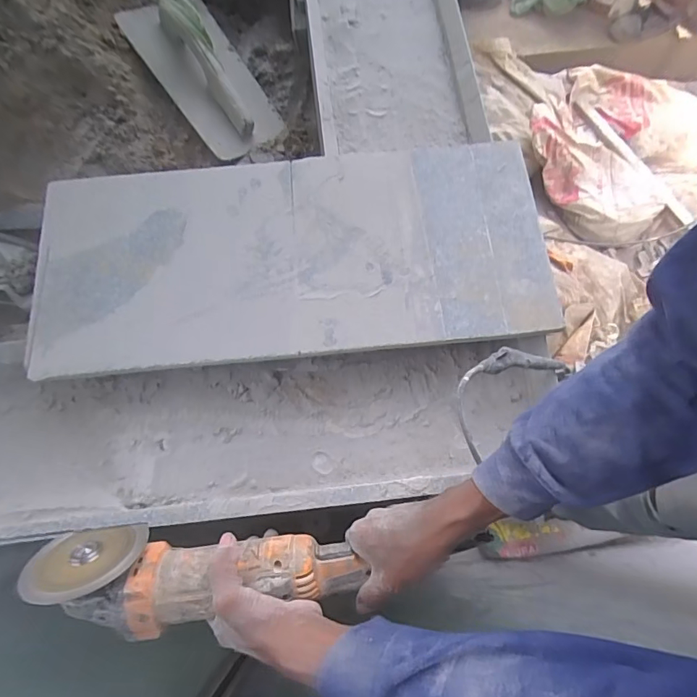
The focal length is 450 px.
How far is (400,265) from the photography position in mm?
518

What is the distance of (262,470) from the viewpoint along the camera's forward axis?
0.511m

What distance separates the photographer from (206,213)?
534mm

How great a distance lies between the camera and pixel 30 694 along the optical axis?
1.686 feet

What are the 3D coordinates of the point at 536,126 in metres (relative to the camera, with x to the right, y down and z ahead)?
(0.575, -0.681, 1.374)

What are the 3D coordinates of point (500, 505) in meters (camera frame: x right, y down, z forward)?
(0.127, 0.131, 0.374)

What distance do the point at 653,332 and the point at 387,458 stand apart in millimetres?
292

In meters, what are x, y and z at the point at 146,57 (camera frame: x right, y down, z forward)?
(-0.317, -0.457, 0.703)

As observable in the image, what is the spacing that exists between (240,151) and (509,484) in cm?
62.1

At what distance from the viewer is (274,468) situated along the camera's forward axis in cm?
51.1

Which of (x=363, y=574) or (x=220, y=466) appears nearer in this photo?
(x=363, y=574)

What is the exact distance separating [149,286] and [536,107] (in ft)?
4.500

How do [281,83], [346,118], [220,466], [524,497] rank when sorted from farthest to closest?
[281,83] → [346,118] → [220,466] → [524,497]

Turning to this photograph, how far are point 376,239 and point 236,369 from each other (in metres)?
0.227

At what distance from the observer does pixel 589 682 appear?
27.2 cm

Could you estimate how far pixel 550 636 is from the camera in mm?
304

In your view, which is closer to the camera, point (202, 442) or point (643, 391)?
point (643, 391)

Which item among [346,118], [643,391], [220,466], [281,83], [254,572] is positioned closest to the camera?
[643,391]

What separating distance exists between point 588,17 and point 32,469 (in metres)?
2.313

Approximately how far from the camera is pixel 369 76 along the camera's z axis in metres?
0.670

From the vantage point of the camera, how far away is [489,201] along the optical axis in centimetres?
54.1

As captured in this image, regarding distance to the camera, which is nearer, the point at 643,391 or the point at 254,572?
the point at 643,391

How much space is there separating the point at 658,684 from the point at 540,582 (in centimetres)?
68.4
